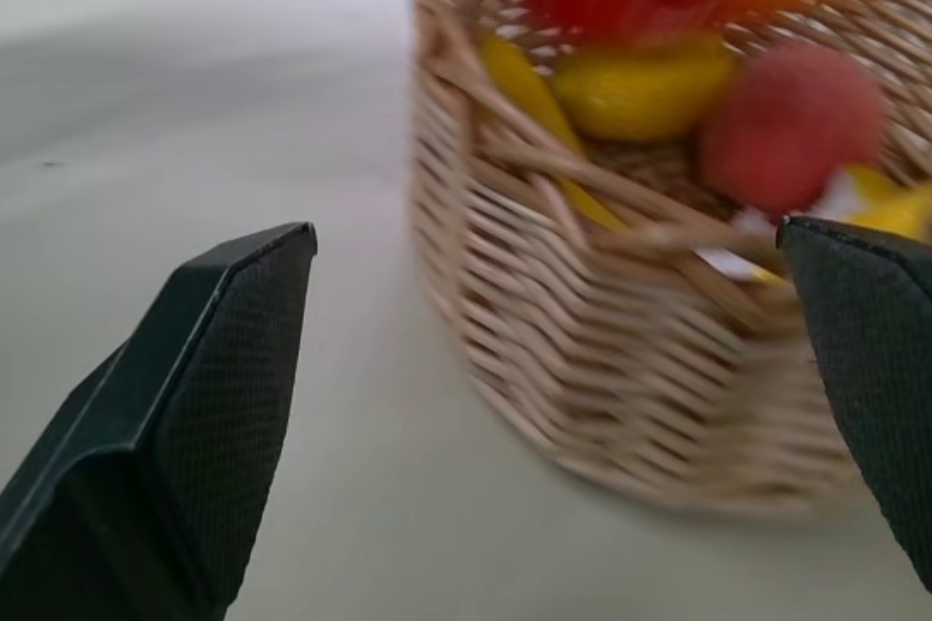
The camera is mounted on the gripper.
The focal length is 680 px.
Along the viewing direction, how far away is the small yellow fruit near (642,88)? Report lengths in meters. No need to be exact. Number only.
0.25
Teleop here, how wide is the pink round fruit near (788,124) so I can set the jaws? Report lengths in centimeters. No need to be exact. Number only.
5
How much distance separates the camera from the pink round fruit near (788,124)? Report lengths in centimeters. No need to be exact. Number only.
23
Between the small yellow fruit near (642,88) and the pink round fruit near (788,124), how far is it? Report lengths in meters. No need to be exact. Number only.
0.05
